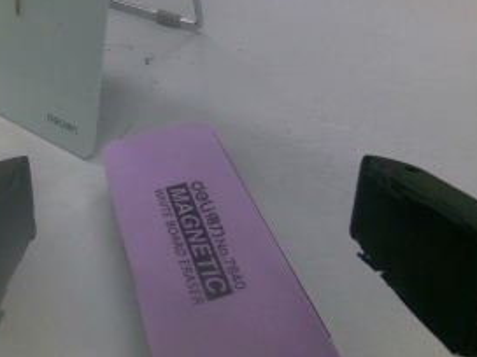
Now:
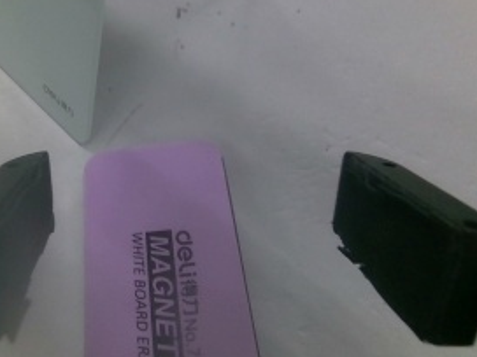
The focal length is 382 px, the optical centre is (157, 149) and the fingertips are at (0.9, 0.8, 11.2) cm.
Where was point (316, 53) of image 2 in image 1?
[261, 72]
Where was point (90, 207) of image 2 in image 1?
[113, 180]
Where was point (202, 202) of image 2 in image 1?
[206, 162]
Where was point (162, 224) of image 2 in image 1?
[177, 181]
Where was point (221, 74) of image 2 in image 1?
[192, 95]
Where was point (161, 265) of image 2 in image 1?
[184, 207]
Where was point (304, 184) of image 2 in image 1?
[278, 158]
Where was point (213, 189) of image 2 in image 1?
[212, 153]
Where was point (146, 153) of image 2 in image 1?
[151, 137]
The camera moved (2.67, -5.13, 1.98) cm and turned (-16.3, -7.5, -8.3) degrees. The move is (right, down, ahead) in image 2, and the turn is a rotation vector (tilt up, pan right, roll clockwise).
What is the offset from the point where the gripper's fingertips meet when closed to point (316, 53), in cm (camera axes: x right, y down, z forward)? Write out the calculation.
In image 1: (261, 72)
Lens distortion: small
Corrected for the turn = (261, 72) rotated by (16.3, 7.5, 8.3) degrees = (352, -35)
Shift in y = -35 − 53 = -88 px
Pixels from centre = -35 − 149 = -184 px
Depth = (focal length × move down − pixels from centre × move ahead) / shift = (382 × (-5.13) − (-184) × 1.98) / (-88) = (-1959.66 − (-364.32)) / (-88) = -1595.34 / (-88) = 18.1 cm
Right of the camera = (x − centre x) × depth / focal length = (316 − 157) × 18.1 / 382 = 7.5 cm
Down from the camera = (y − centre y) × depth / focal length = (53 − 149) × 18.1 / 382 = -4.5 cm
From the fingertips = (right, down, depth) − fingertips = (7.5, -4.5, 18.1) − (0.9, 0.8, 11.2) = (6.6, -5.3, 6.9) cm
If I closed now, would that point be between the fingertips? no
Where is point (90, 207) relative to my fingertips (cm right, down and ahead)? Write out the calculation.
In image 1: (113, 180)
Lens distortion: small
Corrected for the turn = (113, 180) rotated by (16.3, 7.5, 8.3) degrees = (167, 67)
Shift in y = 67 − 207 = -140 px
Pixels from centre = 67 − 149 = -82 px
Depth = (focal length × move down − pixels from centre × move ahead) / shift = (382 × (-5.13) − (-82) × 1.98) / (-140) = (-1959.66 − (-162.36)) / (-140) = -1797.3 / (-140) = 12.8 cm
Right of the camera = (x − centre x) × depth / focal length = (90 − 157) × 12.8 / 382 = -2.2 cm
Down from the camera = (y − centre y) × depth / focal length = (207 − 149) × 12.8 / 382 = 1.9 cm
From the fingertips = (right, down, depth) − fingertips = (-2.2, 1.9, 12.8) − (0.9, 0.8, 11.2) = (-3.1, 1.1, 1.6) cm
If I closed now, would that point be between the fingertips? maybe
